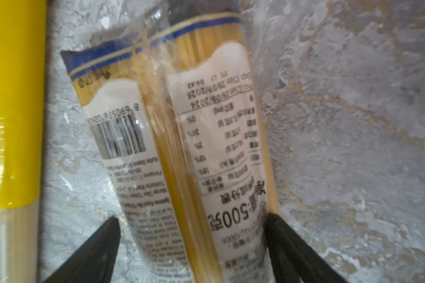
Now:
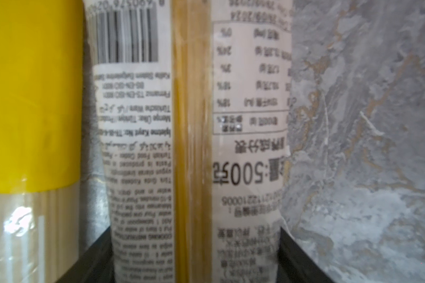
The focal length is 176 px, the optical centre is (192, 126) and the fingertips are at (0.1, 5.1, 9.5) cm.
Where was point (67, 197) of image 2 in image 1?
[23, 213]
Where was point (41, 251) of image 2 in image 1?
[3, 247]
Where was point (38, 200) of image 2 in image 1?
[1, 215]
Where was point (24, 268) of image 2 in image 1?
out of view
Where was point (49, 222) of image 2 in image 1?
[9, 229]
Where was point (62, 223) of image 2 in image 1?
[20, 229]
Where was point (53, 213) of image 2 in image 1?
[13, 223]
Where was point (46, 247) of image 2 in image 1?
[7, 244]
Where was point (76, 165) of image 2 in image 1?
[34, 190]
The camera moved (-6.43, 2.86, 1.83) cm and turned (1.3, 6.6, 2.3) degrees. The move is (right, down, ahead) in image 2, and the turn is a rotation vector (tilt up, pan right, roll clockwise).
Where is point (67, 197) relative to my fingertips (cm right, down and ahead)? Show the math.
Same point in image 1: (23, 213)
Lens distortion: small
With the camera's turn undone = (23, 213) rotated by (-1.3, -6.6, -2.3) degrees = (-19, 238)
Shift in x = -19 - 67 = -86 px
Pixels from centre = -19 - 192 = -211 px
Depth = (focal length × move right - pixels from centre × move ahead) / shift = (176 × (-6.43) - (-211) × 1.83) / (-86) = (-1131.68 - (-386.13)) / (-86) = -745.55 / (-86) = 8.7 cm
Right of the camera ≈ -6.1 cm
Down from the camera ≈ 3.3 cm
Offset = (right, down, depth) - fingertips = (-6.1, 3.3, 8.7) - (0.1, 5.1, 9.5) = (-6.2, -1.8, -0.8) cm
Would closing now pinch that exact spot? no
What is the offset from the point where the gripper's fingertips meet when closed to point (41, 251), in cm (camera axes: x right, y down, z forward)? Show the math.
Same point in image 1: (3, 247)
Lens distortion: small
With the camera's turn undone = (3, 247) rotated by (-1.3, -6.6, -2.3) degrees = (-45, 281)
Shift in x = -45 - 41 = -86 px
Pixels from centre = -45 - 192 = -237 px
Depth = (focal length × move right - pixels from centre × move ahead) / shift = (176 × (-6.43) - (-237) × 1.83) / (-86) = (-1131.68 - (-433.71)) / (-86) = -697.97 / (-86) = 8.1 cm
Right of the camera ≈ -6.9 cm
Down from the camera ≈ 5.4 cm
Offset = (right, down, depth) - fingertips = (-6.9, 5.4, 8.1) - (0.1, 5.1, 9.5) = (-7.0, 0.3, -1.4) cm
Would closing now pinch that exact spot? no
